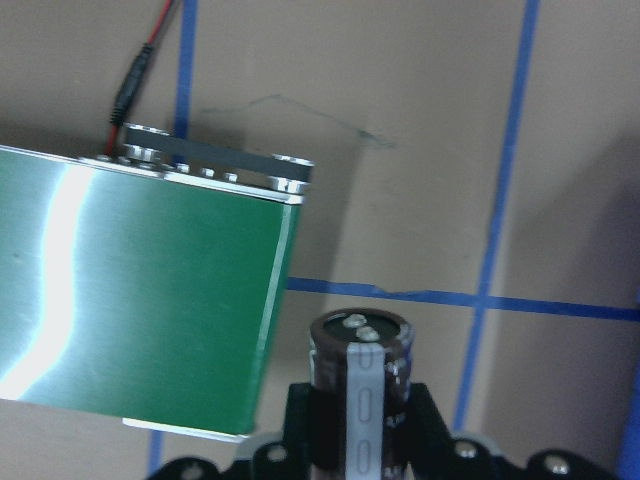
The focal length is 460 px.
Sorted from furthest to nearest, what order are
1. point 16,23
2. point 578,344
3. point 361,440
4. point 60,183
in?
point 578,344 → point 16,23 → point 60,183 → point 361,440

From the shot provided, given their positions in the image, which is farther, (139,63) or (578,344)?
(578,344)

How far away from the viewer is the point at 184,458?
0.362 feet

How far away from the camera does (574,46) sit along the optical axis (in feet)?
1.068

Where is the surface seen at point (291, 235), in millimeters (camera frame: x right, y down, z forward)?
(-20, -1, 272)

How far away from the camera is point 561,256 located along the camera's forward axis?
35.0cm

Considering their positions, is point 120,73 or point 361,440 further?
point 120,73

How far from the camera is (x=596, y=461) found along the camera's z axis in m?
0.380

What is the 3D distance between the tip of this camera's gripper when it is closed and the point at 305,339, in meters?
0.193

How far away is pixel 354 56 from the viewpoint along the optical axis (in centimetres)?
32.2

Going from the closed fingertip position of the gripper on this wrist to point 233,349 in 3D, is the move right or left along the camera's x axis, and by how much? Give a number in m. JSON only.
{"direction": "left", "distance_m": 0.067}

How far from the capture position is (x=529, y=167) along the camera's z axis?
0.339 metres

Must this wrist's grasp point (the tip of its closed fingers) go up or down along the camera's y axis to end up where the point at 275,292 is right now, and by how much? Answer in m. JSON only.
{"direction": "up", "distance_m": 0.027}

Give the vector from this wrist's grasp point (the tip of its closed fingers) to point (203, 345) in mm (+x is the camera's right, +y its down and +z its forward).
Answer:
(-85, 5, 119)

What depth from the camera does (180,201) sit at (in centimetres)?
26.5

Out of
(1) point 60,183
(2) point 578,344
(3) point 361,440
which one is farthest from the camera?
(2) point 578,344

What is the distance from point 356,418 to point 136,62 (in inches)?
11.14

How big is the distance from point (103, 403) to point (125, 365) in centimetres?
2.9

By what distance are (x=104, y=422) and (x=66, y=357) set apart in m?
0.110

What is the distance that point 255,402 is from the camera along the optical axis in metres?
0.285

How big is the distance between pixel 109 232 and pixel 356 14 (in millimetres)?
215

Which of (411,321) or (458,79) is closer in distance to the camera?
(458,79)

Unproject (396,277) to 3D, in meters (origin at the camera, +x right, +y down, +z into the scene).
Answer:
(0.053, 0.031, 0.348)

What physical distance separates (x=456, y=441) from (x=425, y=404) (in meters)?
0.020

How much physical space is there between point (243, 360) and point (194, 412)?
46 mm

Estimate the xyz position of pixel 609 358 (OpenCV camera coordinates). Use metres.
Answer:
(0.225, 0.097, 0.365)

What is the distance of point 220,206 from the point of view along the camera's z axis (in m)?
0.265
